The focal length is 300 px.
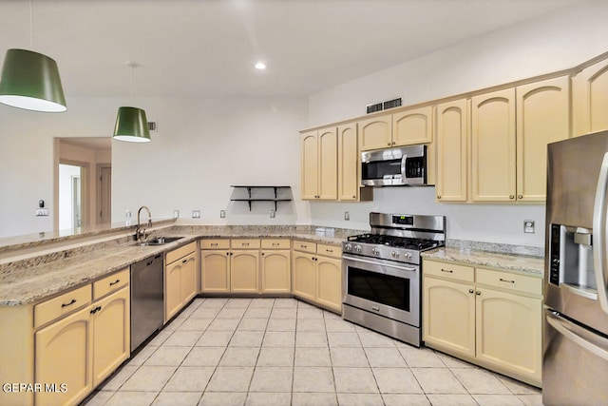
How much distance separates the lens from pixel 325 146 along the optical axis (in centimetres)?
391

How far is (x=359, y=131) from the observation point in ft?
11.7

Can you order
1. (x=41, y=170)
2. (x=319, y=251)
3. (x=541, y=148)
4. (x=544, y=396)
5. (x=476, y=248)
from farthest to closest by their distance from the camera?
(x=41, y=170)
(x=319, y=251)
(x=476, y=248)
(x=541, y=148)
(x=544, y=396)

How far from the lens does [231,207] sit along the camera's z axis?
15.0ft

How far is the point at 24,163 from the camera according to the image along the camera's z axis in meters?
4.46

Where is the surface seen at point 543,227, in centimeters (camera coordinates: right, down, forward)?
(202, 21, 251)

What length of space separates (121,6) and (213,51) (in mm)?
915

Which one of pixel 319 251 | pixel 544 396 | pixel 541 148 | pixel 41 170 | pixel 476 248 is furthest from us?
pixel 41 170

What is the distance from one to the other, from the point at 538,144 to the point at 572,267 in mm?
1058

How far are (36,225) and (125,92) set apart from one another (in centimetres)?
240

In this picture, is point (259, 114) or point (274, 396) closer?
point (274, 396)

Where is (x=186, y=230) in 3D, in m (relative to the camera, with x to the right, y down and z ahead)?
(-1.76, 0.41, 4.48)

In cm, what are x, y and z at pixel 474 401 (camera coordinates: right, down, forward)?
(115, 134, 201)

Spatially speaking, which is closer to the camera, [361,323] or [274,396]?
[274,396]

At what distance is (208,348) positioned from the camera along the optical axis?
8.93 ft

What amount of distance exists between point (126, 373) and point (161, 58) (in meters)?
3.08

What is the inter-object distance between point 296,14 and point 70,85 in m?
3.42

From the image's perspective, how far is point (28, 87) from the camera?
1864 millimetres

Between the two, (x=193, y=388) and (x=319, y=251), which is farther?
(x=319, y=251)

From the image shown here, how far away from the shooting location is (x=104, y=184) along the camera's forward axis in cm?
681

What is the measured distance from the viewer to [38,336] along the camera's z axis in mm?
1593

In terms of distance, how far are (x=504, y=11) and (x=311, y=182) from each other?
2608 millimetres

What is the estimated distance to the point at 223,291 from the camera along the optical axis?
13.4 feet
